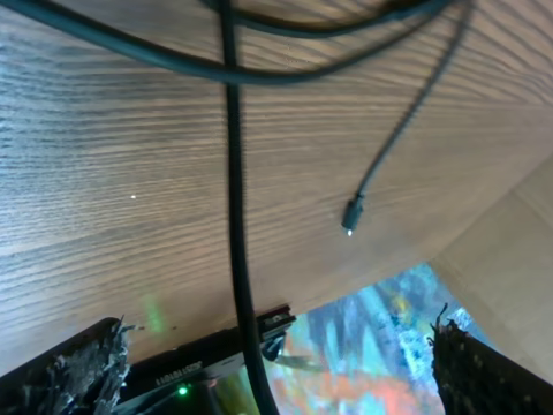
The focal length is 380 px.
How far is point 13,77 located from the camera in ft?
0.352

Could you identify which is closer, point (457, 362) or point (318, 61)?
point (457, 362)

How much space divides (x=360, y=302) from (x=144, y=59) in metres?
0.887

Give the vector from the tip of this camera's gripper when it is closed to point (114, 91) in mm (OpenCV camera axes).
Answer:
(-55, -73, 31)

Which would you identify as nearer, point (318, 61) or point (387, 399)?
point (318, 61)

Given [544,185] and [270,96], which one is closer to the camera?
[270,96]

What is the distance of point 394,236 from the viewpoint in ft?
1.493

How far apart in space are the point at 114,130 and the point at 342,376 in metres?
1.031

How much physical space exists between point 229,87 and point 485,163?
368 millimetres

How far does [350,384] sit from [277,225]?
2.899 ft

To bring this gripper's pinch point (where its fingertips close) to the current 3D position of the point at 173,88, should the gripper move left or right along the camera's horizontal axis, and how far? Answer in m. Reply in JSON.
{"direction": "left", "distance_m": 0.039}

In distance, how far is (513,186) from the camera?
593mm

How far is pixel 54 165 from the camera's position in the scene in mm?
137

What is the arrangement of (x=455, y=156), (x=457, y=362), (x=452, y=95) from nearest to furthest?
(x=457, y=362)
(x=452, y=95)
(x=455, y=156)

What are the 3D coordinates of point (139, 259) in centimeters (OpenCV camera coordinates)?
(-7.7, 3.0, 21.2)

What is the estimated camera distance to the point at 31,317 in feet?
0.659

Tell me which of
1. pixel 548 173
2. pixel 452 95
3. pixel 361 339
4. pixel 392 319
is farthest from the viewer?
pixel 361 339

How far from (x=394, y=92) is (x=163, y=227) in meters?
0.149

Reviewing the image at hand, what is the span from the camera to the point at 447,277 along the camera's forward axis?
725 mm

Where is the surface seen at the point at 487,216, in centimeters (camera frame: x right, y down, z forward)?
(37.1, 1.5, 64.4)

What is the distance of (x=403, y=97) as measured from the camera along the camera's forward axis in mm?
221

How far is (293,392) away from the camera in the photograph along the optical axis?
118.9 cm

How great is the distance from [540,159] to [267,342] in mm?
478

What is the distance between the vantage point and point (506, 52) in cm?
24.2

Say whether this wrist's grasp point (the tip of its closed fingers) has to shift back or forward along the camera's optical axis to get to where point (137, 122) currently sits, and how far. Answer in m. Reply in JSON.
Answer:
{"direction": "forward", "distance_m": 0.045}

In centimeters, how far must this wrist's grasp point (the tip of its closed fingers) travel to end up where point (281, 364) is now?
122.4

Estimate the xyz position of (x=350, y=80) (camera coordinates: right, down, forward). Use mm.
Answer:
(37, -63, 184)
